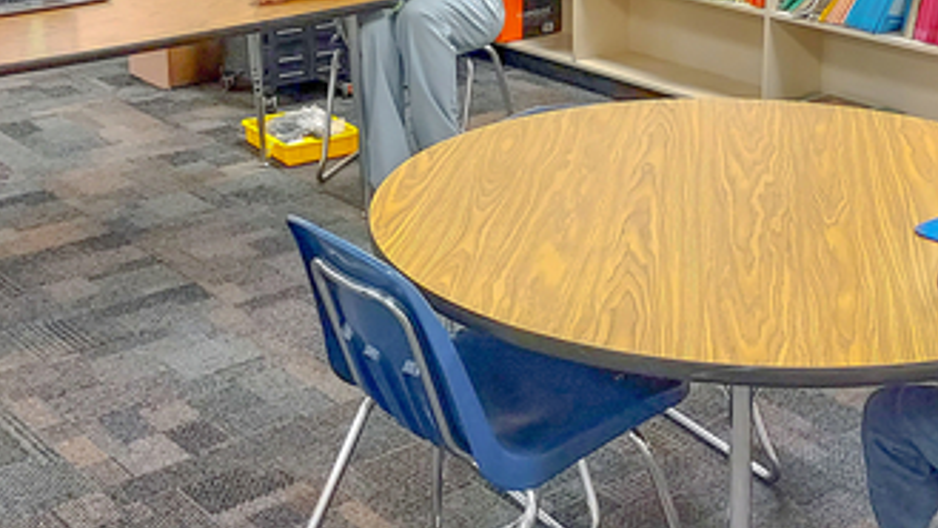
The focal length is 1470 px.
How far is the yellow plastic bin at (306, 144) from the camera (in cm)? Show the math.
Edge pixels: (244, 139), (359, 139)
Physical size: about 38.2 cm
Size in the image = 359 - 244 = 115 px
Distance from the camera = focal length * physical size / size in the image = 1470 * 38.2 / 115 = 488.3 cm
